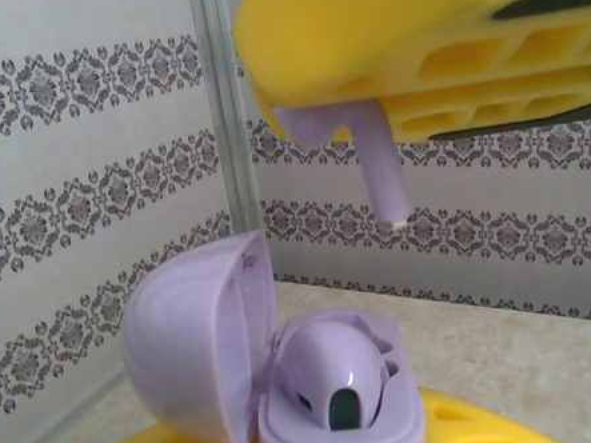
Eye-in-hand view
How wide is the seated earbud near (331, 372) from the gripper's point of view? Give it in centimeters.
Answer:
Approximately 1.3 cm
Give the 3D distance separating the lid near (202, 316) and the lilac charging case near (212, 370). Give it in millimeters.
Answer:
Approximately 6 mm
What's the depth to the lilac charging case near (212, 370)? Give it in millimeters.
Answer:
Approximately 56 mm
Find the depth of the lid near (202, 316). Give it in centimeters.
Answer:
Approximately 5.7 cm
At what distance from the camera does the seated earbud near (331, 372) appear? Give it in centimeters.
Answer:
Approximately 5.9 cm
